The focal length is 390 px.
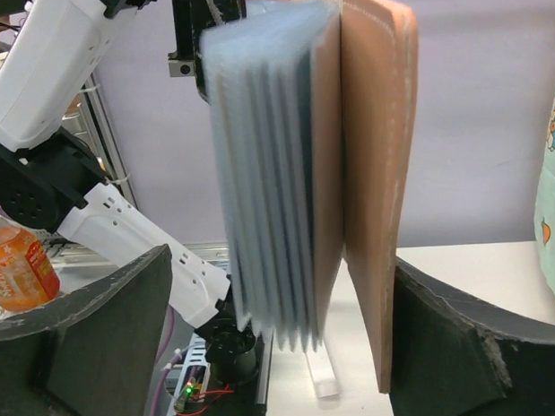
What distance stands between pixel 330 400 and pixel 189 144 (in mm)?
486

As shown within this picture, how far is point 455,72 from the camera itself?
2.008ft

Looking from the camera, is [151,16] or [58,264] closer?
[151,16]

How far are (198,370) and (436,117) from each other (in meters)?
0.55

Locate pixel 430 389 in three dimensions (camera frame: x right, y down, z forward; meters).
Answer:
(0.035, 0.041, 0.088)

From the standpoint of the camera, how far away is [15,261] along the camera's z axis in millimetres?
637

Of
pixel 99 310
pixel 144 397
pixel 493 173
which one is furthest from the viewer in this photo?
pixel 493 173

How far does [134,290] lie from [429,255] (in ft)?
2.27

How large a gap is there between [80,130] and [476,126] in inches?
27.00

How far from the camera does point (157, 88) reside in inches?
26.31

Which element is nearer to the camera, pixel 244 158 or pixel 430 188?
pixel 244 158

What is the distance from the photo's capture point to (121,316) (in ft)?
0.32

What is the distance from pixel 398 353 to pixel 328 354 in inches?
18.96

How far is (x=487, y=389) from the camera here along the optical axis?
0.214 feet

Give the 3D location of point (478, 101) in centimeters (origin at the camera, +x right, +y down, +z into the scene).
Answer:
(32.6, -17.3, 63.2)

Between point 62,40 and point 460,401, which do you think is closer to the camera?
point 460,401

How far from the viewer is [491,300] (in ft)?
2.00

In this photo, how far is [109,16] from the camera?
0.973 feet

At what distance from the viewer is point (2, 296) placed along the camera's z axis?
0.67 metres

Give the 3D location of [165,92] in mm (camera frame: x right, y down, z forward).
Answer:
(-195, -201, 671)

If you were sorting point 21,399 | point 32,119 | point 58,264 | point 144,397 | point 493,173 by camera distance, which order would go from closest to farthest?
point 21,399
point 144,397
point 32,119
point 493,173
point 58,264

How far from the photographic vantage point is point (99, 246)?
41.4cm
